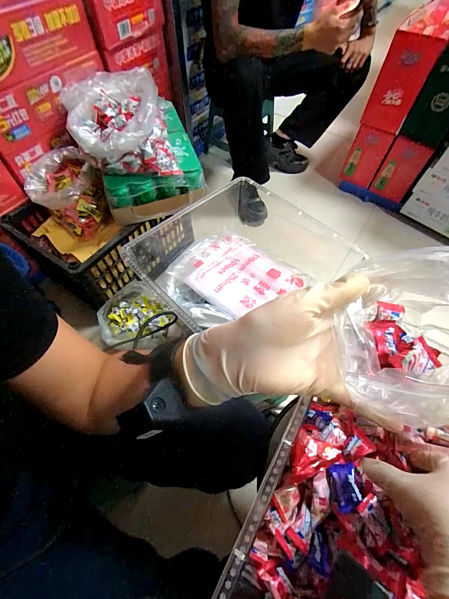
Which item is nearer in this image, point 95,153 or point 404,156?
point 95,153

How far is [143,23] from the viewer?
2.651 feet

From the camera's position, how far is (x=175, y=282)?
1.701ft

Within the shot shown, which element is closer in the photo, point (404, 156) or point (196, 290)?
point (196, 290)

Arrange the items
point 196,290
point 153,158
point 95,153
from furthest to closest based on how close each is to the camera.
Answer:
point 153,158 → point 95,153 → point 196,290

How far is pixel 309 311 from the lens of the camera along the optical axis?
0.622 ft

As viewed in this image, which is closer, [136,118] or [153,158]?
[136,118]

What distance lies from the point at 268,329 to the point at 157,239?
2.632 feet

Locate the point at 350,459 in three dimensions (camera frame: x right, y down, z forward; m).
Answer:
(0.143, 0.181, 0.308)

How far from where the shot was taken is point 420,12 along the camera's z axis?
3.334ft

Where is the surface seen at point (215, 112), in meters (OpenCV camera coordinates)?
(-0.040, -0.843, 1.224)

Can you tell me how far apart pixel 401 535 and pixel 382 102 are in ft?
4.014

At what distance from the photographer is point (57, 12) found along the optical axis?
65.8cm

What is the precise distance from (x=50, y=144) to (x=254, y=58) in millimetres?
641

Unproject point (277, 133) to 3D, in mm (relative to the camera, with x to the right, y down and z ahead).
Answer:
(236, -730, 1196)

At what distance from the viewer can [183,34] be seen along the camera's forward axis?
98.2 centimetres

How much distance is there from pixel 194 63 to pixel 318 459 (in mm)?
1387

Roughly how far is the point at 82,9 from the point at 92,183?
0.428m

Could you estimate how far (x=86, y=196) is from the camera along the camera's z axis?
782 mm

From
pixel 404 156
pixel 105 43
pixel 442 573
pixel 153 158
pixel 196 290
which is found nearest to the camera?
pixel 442 573

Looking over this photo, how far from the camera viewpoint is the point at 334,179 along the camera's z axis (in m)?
1.292

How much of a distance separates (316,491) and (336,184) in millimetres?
1297

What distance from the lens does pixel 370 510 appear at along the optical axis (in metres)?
0.278
